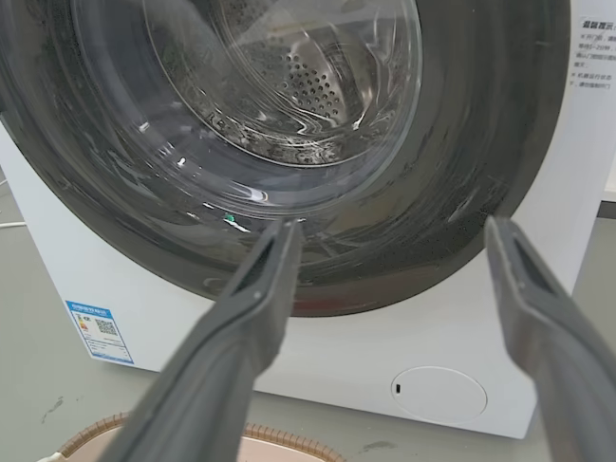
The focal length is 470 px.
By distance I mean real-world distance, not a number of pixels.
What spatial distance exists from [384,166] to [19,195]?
441 mm

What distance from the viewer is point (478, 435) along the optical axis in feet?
1.984

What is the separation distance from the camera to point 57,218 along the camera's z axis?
599 mm

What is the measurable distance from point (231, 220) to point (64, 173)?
16.6cm

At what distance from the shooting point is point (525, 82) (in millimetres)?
292

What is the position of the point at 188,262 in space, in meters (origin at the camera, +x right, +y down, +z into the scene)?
(-0.124, 0.032, 0.522)

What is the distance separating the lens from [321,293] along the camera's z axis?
471 mm

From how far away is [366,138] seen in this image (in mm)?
432

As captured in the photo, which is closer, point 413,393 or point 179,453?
point 179,453

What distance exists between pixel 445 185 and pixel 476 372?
273 mm

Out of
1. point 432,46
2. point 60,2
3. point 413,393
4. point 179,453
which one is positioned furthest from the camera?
point 413,393

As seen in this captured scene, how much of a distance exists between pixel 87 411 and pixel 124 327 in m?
0.135

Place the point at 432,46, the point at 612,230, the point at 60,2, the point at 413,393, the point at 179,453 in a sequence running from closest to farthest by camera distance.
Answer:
the point at 179,453 < the point at 432,46 < the point at 60,2 < the point at 413,393 < the point at 612,230

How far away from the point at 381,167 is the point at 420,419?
0.372m

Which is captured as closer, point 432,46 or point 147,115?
point 432,46

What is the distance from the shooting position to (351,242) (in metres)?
0.441

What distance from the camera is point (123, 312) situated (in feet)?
2.196

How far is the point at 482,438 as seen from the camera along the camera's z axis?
600 mm

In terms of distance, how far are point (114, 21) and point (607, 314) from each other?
2.692 feet

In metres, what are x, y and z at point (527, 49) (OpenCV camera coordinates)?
(0.141, -0.118, 0.281)

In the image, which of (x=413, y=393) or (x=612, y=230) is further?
(x=612, y=230)

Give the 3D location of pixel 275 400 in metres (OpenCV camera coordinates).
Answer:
(-0.044, 0.240, 0.693)

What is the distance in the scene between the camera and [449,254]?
1.285ft
